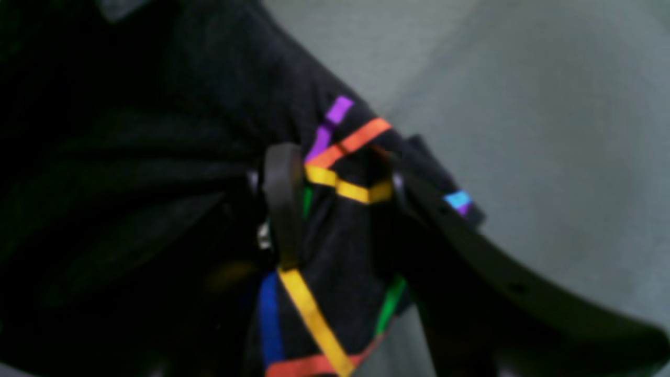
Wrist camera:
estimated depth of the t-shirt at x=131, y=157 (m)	0.125
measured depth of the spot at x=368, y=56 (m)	0.128
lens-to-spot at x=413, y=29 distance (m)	0.127
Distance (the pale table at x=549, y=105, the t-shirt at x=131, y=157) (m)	0.184
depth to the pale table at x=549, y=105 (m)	0.125
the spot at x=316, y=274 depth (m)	0.110
